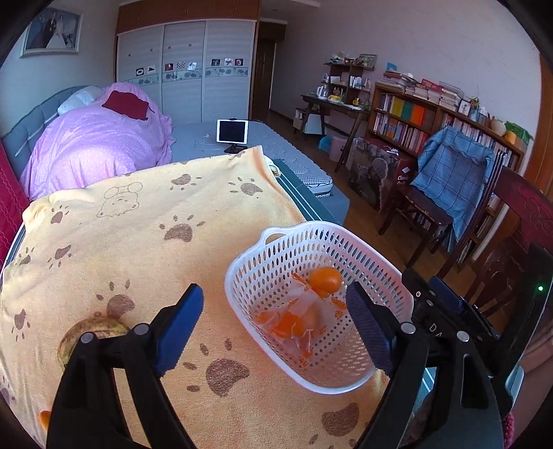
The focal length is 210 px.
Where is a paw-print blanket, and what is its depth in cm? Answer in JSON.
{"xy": [145, 249], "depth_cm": 27.0}
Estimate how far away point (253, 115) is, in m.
4.24
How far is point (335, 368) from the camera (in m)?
0.17
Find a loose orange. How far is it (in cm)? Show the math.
Pixel: (325, 278)
Endpoints: (310, 289), (339, 272)
Apparent size = √((339 − 310)² + (289 − 272)²) = 34 px
True size ≈ 4.0 cm
Depth = focal length × true size / apparent size = 210 × 4.0 / 34 = 24.7 cm
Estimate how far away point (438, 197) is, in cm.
120.3
